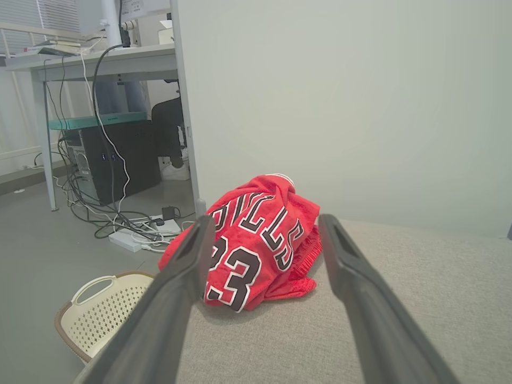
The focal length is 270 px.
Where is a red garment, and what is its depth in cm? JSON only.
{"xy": [268, 244], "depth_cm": 27.9}
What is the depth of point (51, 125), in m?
1.481
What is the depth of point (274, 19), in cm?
69.7
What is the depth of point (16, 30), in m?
2.045
